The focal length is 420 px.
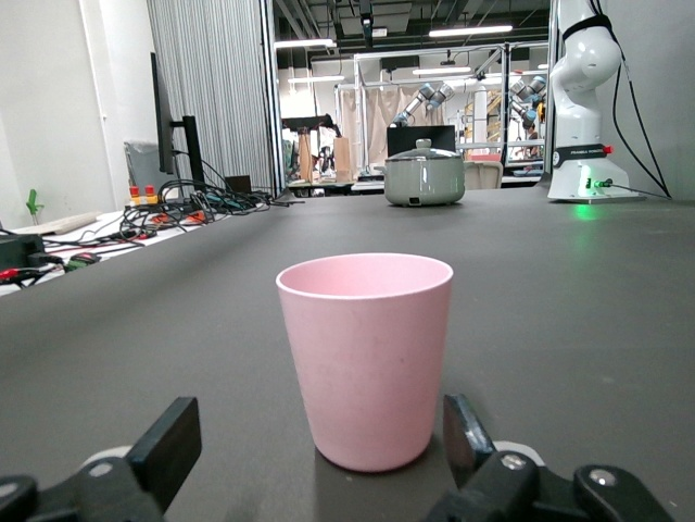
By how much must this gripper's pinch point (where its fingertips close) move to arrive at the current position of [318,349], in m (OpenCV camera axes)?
(-0.002, -0.030, -0.001)

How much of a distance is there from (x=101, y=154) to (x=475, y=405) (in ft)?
9.430

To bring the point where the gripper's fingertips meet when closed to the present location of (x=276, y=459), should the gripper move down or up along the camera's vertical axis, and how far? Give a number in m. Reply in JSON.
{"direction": "down", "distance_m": 0.025}

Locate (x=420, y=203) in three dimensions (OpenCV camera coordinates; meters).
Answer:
(0.202, -0.179, 1.223)

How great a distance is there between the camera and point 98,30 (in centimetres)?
235.9

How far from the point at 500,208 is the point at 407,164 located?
0.939 ft

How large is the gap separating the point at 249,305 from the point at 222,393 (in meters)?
0.170

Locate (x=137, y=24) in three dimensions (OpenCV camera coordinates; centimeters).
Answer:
(-135.6, -152.8, 264.4)

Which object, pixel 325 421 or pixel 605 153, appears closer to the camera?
pixel 325 421

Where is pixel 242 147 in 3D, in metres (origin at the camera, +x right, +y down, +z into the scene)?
(-0.766, -0.835, 2.965)

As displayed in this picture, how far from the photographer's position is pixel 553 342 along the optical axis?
11.57 inches

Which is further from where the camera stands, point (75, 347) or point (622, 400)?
point (75, 347)

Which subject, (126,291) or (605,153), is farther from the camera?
(605,153)

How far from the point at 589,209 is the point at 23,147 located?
120.44 inches

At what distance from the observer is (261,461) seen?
7.45 inches

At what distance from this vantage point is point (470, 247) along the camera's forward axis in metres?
0.628

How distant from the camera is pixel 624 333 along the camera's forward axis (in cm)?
30.1

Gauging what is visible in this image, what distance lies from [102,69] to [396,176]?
2.144m

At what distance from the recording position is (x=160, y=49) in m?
2.846

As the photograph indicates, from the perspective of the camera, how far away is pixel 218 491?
0.565 ft

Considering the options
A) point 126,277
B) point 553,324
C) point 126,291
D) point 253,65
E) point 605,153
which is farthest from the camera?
point 253,65

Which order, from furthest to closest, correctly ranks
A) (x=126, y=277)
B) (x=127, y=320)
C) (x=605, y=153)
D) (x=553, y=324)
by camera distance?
(x=605, y=153) → (x=126, y=277) → (x=127, y=320) → (x=553, y=324)

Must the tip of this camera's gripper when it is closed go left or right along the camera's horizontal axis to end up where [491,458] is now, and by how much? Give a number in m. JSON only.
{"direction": "right", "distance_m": 0.047}

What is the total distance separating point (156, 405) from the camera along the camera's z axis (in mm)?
240

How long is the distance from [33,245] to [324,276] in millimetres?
654

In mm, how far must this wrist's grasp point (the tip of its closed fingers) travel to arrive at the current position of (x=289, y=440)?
48

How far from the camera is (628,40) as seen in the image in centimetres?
118.8
